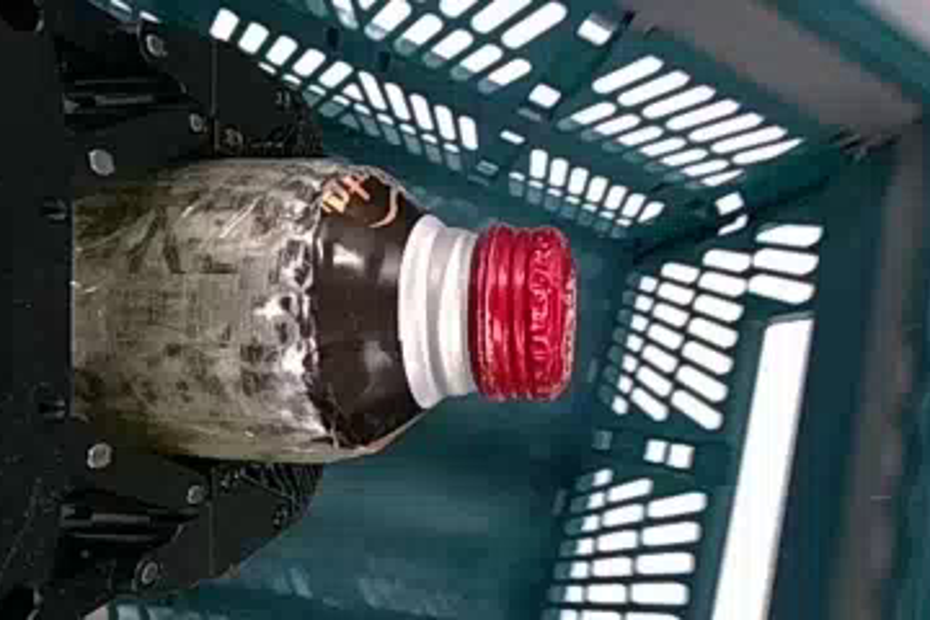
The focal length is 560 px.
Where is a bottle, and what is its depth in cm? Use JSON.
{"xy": [290, 311], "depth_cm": 11.7}
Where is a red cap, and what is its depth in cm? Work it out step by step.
Location: (523, 311)
Edges: (523, 231), (523, 399)
Apparent size = 399 - 231 = 168 px
Physical size: about 4.0 cm
Depth = focal length * physical size / apparent size = 560 * 4.0 / 168 = 13.3 cm
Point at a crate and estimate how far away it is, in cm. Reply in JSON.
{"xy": [734, 135], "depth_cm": 25.4}
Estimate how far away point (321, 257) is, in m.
0.12
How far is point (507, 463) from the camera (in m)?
0.38
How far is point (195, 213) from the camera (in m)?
0.13
